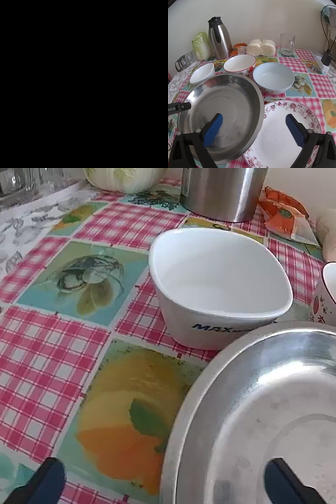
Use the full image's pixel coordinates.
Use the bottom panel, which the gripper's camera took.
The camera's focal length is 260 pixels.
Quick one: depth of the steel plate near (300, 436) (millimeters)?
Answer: 146 millimeters
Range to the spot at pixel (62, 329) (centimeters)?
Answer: 21.8 centimeters
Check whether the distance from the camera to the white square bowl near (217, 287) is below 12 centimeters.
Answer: no
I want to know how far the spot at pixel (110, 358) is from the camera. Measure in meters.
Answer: 0.204 meters
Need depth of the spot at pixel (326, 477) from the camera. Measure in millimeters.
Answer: 131 millimeters
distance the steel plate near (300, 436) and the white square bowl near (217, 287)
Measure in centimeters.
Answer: 16.2 centimeters
